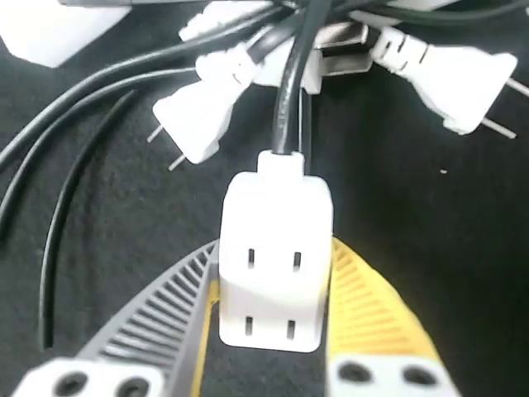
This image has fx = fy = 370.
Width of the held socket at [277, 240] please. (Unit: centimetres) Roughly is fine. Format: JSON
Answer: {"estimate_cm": 3}
